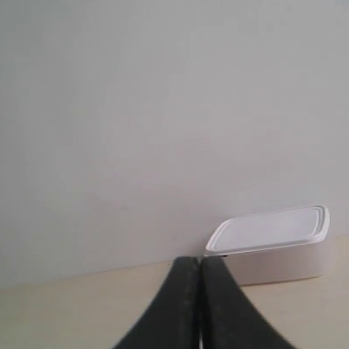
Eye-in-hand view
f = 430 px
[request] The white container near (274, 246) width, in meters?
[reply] 0.186 m
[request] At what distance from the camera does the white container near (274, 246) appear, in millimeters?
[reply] 627 mm
